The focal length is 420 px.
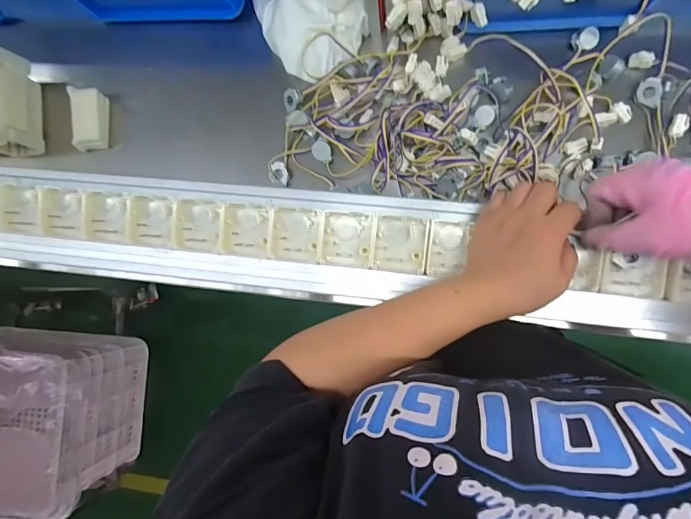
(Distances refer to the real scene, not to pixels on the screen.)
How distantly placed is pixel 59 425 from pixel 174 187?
0.857 m

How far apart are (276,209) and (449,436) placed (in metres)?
0.262

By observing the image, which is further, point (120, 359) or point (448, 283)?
point (120, 359)

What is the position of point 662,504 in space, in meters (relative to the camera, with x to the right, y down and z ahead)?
(0.151, 0.117, 0.195)

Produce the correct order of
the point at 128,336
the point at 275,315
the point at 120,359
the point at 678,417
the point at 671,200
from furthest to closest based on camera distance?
the point at 275,315 → the point at 128,336 → the point at 120,359 → the point at 671,200 → the point at 678,417

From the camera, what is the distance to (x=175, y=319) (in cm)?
143.1

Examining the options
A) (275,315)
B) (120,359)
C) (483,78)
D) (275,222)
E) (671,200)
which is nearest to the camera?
(671,200)

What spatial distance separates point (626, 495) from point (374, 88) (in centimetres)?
47.8

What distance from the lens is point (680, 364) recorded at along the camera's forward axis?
1208 millimetres

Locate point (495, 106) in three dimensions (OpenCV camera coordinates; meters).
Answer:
(0.185, -0.188, 0.509)

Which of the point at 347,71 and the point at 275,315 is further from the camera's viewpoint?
the point at 275,315

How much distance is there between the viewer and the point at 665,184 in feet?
0.941

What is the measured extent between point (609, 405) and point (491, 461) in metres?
0.088

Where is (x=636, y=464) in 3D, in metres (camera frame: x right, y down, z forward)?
(0.149, 0.105, 0.211)

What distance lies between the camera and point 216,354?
1568mm

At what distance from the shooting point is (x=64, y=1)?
22.05 inches

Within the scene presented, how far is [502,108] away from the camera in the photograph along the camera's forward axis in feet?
1.674

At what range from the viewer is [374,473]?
0.685ft

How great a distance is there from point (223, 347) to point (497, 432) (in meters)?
1.492

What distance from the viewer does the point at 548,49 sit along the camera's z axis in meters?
0.530

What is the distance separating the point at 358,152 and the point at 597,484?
0.429 m

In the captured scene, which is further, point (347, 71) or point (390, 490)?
point (347, 71)

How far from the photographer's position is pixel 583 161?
1.617 ft
